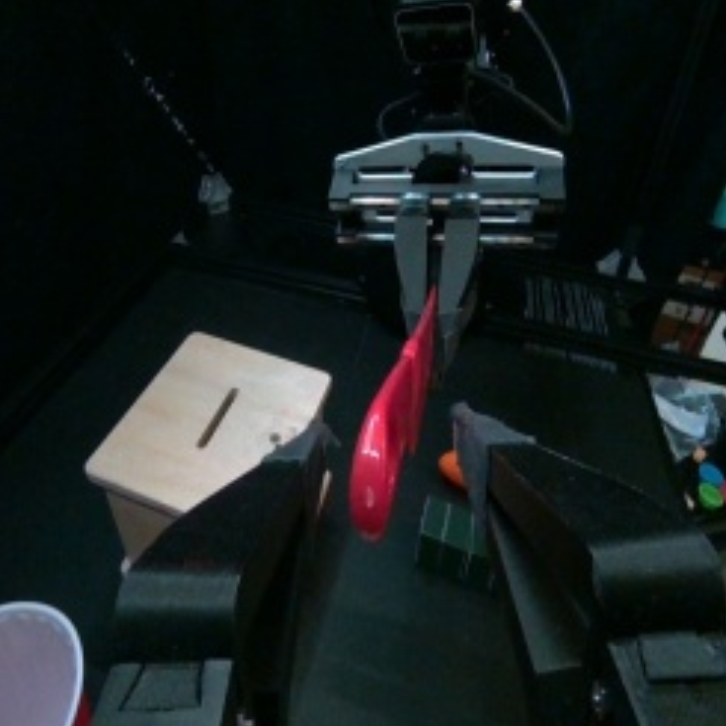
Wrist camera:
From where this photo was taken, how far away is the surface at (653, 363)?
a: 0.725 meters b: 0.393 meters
a
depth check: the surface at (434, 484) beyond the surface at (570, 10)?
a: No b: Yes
a
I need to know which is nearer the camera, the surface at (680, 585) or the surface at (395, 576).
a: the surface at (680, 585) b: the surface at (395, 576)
a
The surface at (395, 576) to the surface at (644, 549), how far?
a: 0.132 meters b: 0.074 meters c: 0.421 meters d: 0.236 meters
c
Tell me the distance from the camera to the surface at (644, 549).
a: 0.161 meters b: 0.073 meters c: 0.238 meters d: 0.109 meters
b
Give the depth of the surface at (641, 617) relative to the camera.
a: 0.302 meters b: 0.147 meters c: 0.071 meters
c
